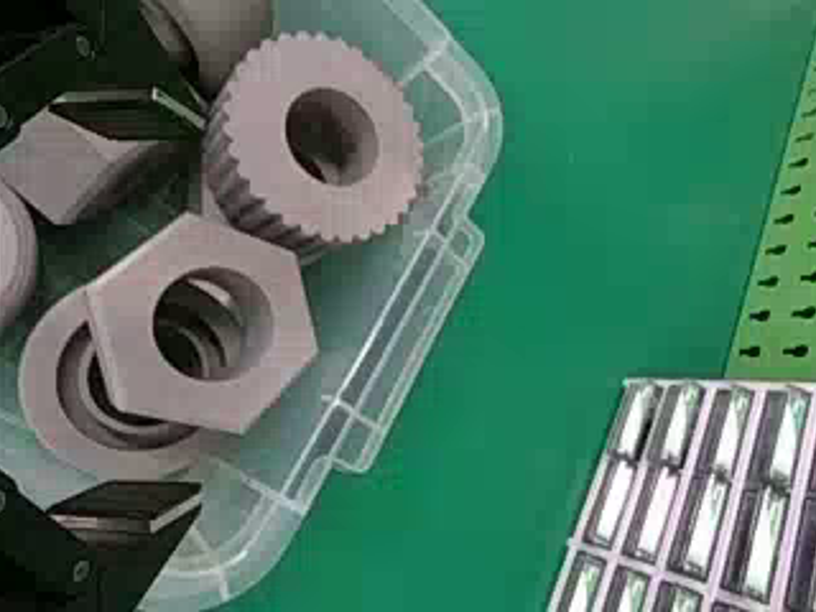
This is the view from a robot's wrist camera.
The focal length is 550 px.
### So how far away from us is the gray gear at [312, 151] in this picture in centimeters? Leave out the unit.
31.7

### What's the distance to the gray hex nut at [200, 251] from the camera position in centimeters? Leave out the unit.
23.5

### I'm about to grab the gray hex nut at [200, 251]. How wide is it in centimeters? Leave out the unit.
8.6

